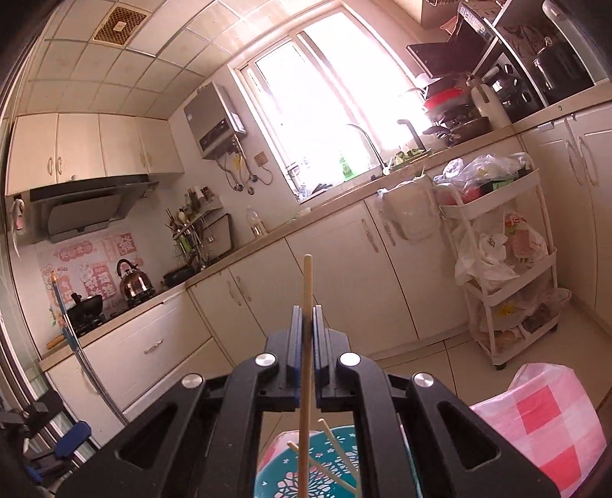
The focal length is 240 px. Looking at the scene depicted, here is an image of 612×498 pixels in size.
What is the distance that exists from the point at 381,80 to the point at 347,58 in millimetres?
312

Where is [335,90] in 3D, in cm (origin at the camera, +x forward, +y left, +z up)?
(131.9, -19.0, 113.8)

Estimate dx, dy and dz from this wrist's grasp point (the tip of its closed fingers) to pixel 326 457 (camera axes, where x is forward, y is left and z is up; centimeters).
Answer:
(2.1, -1.6, -14.0)

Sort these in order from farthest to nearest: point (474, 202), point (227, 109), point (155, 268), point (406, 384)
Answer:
1. point (155, 268)
2. point (227, 109)
3. point (474, 202)
4. point (406, 384)

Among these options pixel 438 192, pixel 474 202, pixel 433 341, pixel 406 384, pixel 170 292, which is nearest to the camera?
pixel 406 384

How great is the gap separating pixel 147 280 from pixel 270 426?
1143mm

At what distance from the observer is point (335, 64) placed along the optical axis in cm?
126.2

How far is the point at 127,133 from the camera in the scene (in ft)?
4.13

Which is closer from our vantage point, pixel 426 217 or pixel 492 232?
pixel 492 232

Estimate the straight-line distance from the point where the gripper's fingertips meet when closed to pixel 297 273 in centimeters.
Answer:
91.2

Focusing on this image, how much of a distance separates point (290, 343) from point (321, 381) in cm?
2.3

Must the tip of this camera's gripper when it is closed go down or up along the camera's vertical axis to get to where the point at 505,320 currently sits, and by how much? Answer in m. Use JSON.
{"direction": "down", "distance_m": 0.183}

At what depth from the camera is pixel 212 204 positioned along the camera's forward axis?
1646 mm

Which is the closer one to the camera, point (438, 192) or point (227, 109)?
point (438, 192)

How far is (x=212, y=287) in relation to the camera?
1236mm

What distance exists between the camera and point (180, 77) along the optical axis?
126.9 centimetres

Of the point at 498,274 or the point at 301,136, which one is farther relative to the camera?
the point at 301,136

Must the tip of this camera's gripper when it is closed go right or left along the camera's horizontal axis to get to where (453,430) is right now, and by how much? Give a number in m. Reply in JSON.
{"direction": "right", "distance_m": 0.044}

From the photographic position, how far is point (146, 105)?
1.31 m

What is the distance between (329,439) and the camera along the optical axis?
0.15m

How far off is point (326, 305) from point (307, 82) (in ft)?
4.97

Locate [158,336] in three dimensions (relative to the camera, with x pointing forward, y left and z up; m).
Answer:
(1.003, 0.784, -0.417)

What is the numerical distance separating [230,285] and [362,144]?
1138mm

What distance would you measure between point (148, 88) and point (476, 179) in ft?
6.96

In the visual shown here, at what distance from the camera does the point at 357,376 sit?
0.07 meters

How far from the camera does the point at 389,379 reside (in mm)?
74

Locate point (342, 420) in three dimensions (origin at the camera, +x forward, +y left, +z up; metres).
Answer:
(0.776, -0.142, -0.660)
